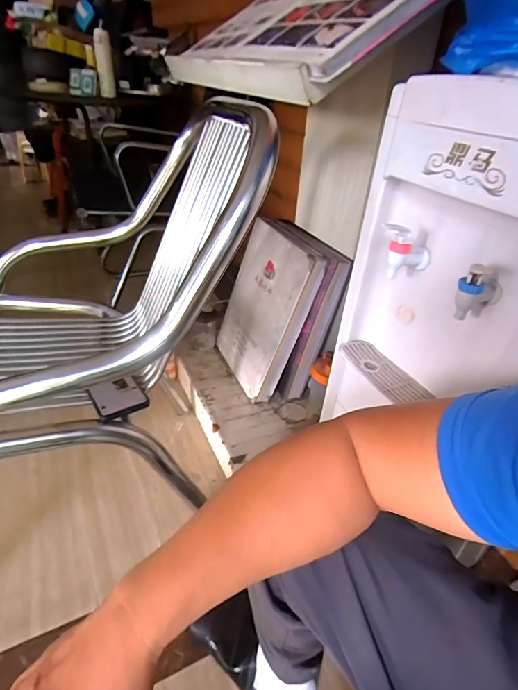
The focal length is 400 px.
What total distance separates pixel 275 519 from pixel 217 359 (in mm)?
944

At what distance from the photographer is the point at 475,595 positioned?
36.2 cm

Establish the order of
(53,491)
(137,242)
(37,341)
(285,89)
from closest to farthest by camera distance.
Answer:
(285,89) < (37,341) < (53,491) < (137,242)

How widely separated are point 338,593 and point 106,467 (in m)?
0.771

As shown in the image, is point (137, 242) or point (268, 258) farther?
point (137, 242)

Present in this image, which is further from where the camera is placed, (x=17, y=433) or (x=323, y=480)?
(x=17, y=433)

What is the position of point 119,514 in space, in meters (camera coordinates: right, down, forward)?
(-0.317, 0.387, 0.910)

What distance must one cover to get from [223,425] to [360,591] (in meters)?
0.676

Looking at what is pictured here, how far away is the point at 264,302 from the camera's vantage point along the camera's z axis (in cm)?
107.2

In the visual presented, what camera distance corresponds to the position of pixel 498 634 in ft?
1.132

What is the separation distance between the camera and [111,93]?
1.646 m

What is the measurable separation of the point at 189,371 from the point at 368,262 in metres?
0.747

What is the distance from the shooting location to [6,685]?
640 millimetres

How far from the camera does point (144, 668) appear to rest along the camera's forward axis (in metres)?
0.255

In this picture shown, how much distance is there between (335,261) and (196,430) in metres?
0.591

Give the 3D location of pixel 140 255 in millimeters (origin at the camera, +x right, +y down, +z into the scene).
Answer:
(-439, -331, 1481)

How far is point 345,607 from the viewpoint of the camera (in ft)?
1.212

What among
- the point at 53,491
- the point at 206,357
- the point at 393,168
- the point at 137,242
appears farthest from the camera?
the point at 137,242

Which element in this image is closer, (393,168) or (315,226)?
(393,168)

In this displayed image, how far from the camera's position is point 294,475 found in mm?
330

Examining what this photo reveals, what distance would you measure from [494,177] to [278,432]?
2.534 feet

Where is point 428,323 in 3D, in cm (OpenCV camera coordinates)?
(22.8, -3.0, 54.0)

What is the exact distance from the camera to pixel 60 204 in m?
2.355
